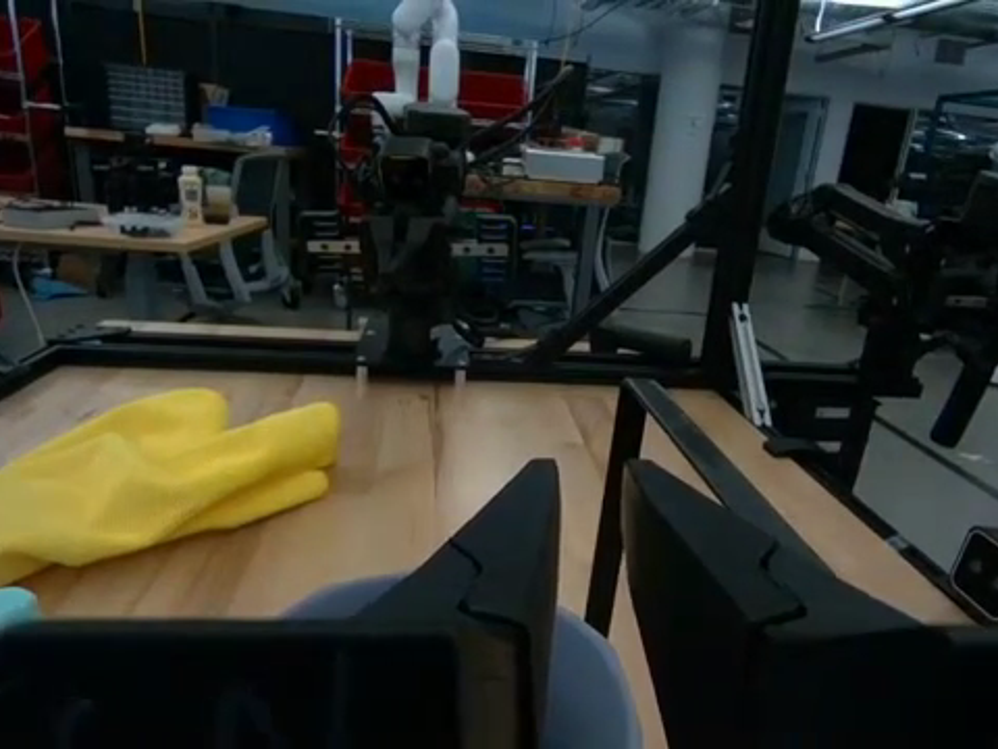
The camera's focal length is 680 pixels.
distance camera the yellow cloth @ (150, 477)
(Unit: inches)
16.0 in

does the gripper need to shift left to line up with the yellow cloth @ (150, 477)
yes

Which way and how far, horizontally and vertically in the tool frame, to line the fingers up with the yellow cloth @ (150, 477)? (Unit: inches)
left 9.8 in; down 5.4 in

